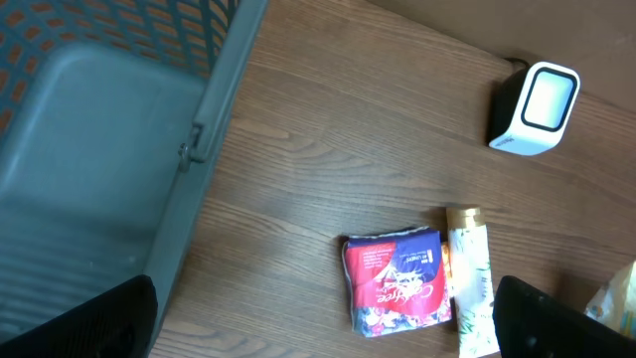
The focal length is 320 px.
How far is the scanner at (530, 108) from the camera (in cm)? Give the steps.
Real size: about 14.0 cm
Endpoints: (516, 153), (546, 61)
Size in pixels = sqrt((546 - 516)^2 + (153 - 61)^2) = 97 px
Distance = focal length * real size / size in pixels = 320 * 14.0 / 97 = 46.2 cm
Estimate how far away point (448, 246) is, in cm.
45.8
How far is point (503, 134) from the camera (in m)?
0.488
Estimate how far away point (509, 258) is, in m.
0.512
